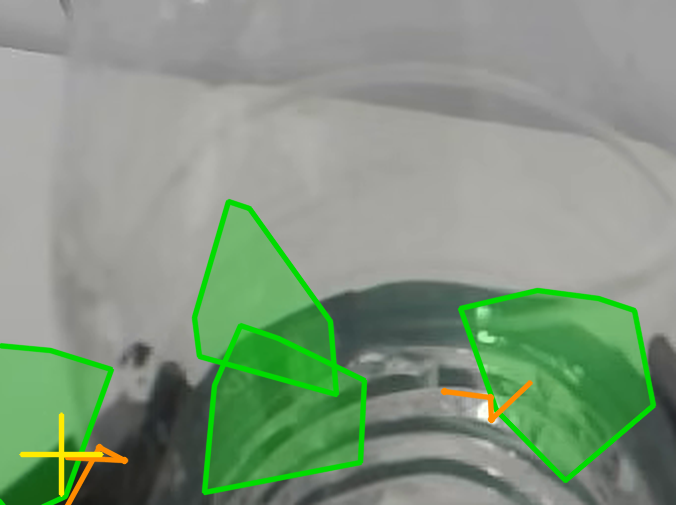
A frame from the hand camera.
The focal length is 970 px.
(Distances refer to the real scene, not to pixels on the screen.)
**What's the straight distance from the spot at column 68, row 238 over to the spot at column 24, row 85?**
0.125m.

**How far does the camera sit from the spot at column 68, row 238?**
0.376m.

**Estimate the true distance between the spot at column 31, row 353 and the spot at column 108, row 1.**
0.197m.

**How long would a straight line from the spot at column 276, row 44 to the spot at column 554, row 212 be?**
0.161m.

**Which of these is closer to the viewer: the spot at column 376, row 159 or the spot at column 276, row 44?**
The spot at column 376, row 159.

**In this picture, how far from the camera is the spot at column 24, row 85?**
0.467m.

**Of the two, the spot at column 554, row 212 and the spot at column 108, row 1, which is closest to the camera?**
The spot at column 554, row 212.

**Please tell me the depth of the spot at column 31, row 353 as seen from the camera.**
0.332m.

